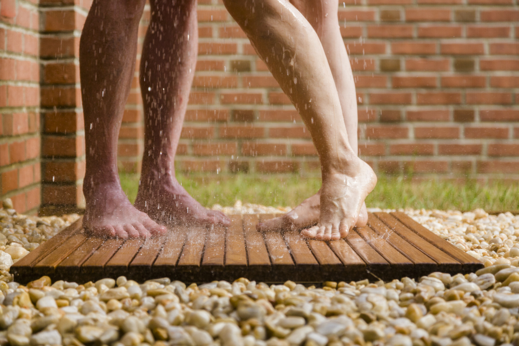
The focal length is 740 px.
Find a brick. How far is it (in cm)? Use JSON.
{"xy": [437, 132], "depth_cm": 317.0}
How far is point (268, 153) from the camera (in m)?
3.203
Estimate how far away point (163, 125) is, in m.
2.164
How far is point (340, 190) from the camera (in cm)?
187.9
